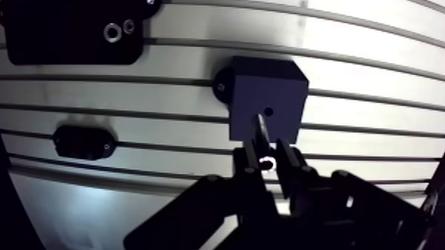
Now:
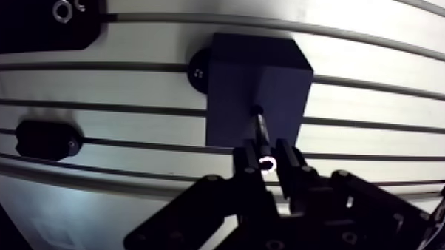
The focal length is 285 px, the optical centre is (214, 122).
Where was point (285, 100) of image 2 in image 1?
[289, 104]
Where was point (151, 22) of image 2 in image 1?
[185, 46]
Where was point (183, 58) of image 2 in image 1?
[209, 75]
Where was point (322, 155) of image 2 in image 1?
[318, 156]
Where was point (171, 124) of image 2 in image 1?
[195, 130]
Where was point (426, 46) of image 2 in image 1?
[400, 63]
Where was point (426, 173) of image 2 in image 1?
[410, 173]
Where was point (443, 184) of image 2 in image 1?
[427, 183]
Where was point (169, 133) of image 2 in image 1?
[193, 137]
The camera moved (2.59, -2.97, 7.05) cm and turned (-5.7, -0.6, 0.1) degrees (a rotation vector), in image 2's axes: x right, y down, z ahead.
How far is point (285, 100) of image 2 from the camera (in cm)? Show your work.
Same point in image 1: (289, 104)
Lens distortion: small
With the camera's turn undone = (289, 104) rotated by (5.7, 0.6, -0.1) degrees = (293, 75)
Parallax in y = 75 - 100 = -25 px
Pixels from centre = 75 - 122 = -47 px
Depth = (focal length · move down - pixels from centre · move ahead) / parallax = (285 · (-2.97) - (-47) · 7.05) / (-25) = (-846.45 - (-331.35)) / (-25) = -515.1 / (-25) = 20.6 cm
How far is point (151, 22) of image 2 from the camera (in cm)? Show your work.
Same point in image 1: (185, 46)
Lens distortion: too large to triangulate
Depth by eye ≈ 24.4 cm
